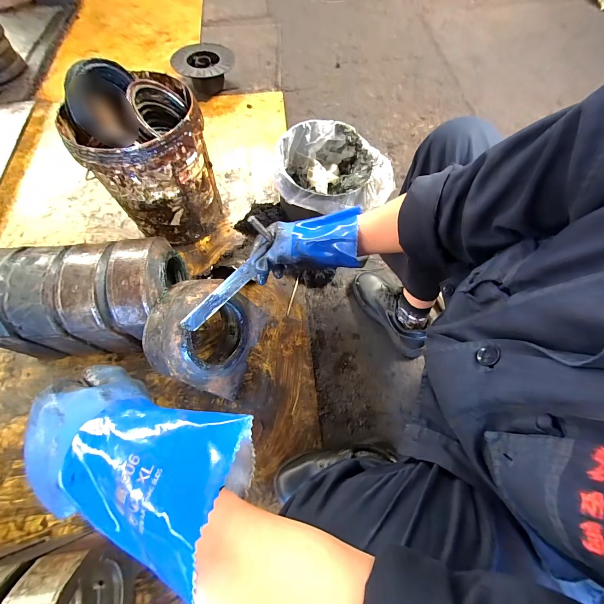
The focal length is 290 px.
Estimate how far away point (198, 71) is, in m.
1.214
